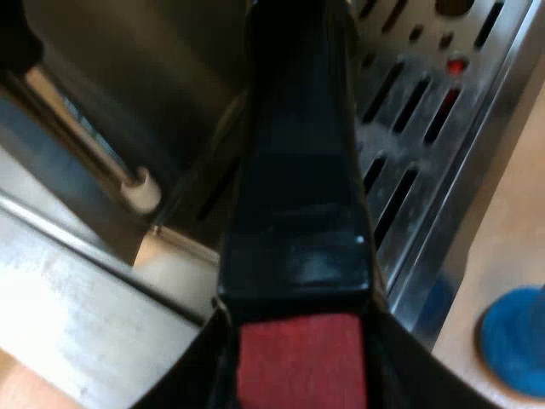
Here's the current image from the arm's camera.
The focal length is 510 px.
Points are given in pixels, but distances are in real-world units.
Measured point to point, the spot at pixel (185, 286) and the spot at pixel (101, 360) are 4.7 centimeters apart.
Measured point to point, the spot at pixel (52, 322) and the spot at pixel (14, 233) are 5.8 centimeters apart.
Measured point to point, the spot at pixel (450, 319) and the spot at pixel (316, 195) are 19.3 centimeters apart.
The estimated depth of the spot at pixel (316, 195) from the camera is 9.1 centimeters.
